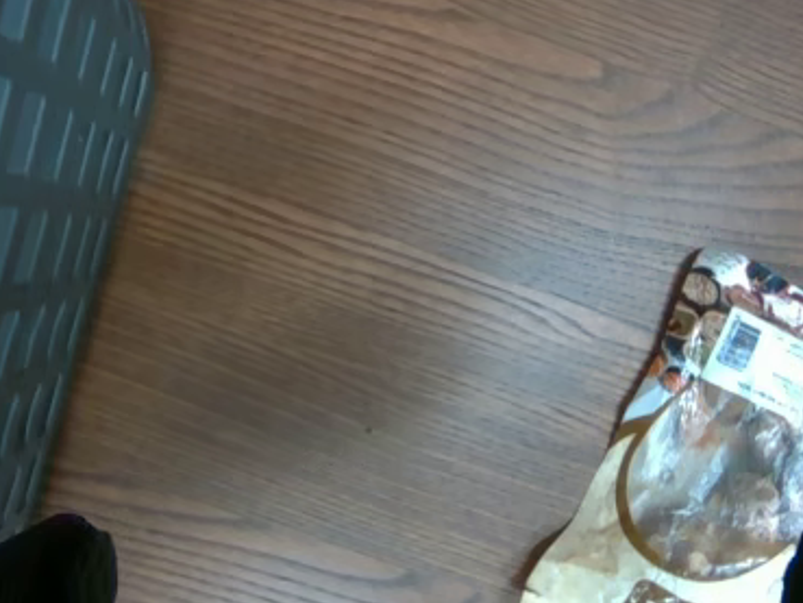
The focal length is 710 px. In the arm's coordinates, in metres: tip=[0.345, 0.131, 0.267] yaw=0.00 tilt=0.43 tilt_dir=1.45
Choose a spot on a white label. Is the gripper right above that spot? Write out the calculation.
White label: at (762, 362)
Going straight down, the gripper lands at: (413, 358)
Offset right in the picture ≈ 0.172 m
Offset up in the picture ≈ 0.002 m
Picture right, in the arm's axes = (cos(yaw), sin(yaw)) = (cos(0.00), sin(0.00)) = (1.000, 0.000)
Picture up, in the arm's axes = (-sin(yaw), cos(yaw)) = (0.000, 1.000)
Move = offset right × picture right + offset up × picture up = 0.172 × (1.000, 0.000) + 0.002 × (0.000, 1.000) = (0.172, 0.002) m
Goal = tip + move = (0.345, 0.131) + (0.172, 0.002) = (0.517, 0.133) m
Length of the move = √(0.172² + 0.002²) = 0.172 m
Lined up (within 0.02 m)? 0.172 ≥ 0.02, so no
